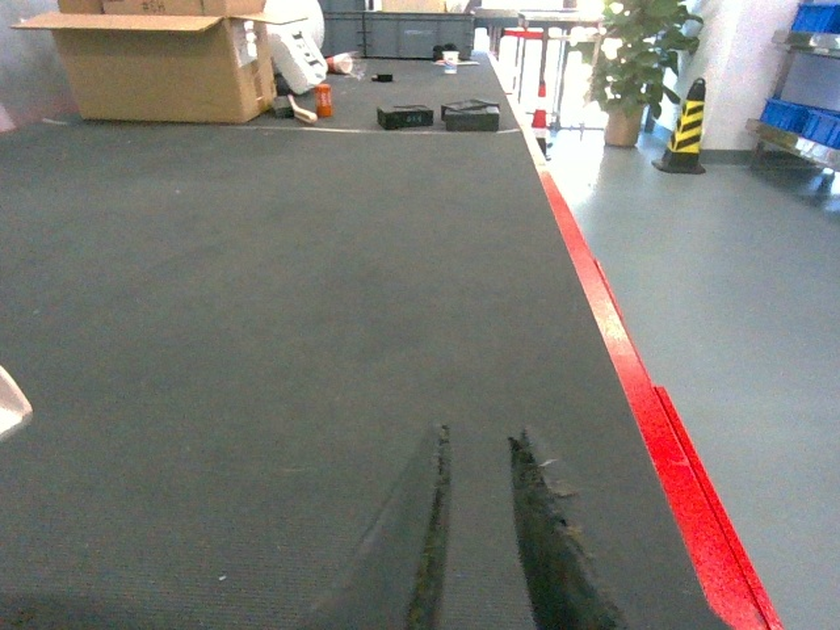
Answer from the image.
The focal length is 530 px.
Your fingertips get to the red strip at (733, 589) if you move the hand seventeen centimetres to the right, twenty-two centimetres down and eleven centimetres forward.
